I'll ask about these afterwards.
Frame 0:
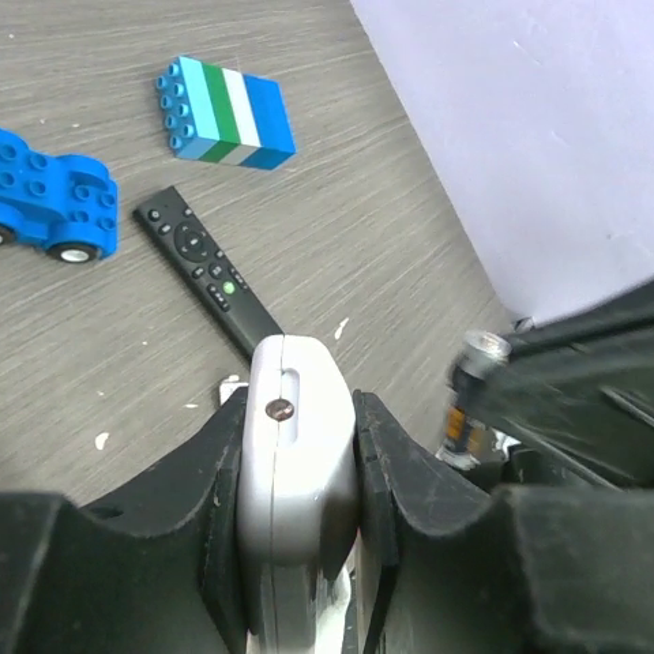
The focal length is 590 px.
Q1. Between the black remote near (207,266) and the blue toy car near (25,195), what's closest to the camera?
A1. the blue toy car

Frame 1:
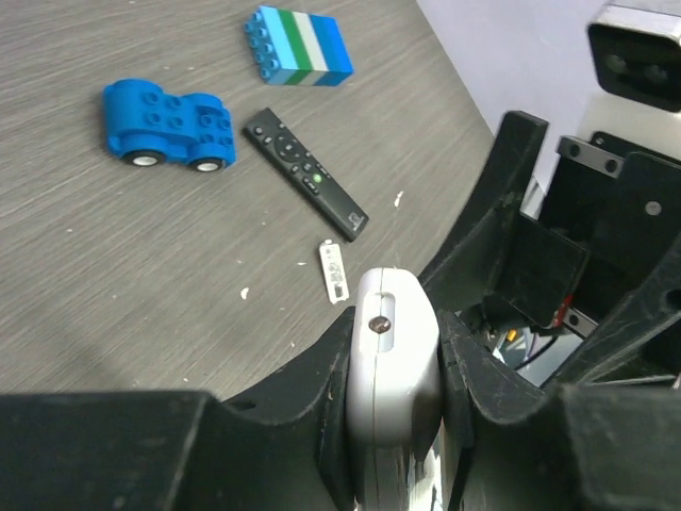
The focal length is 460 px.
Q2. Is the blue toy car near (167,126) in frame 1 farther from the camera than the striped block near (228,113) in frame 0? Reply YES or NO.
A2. NO

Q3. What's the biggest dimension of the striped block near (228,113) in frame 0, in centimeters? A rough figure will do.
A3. ~10 cm

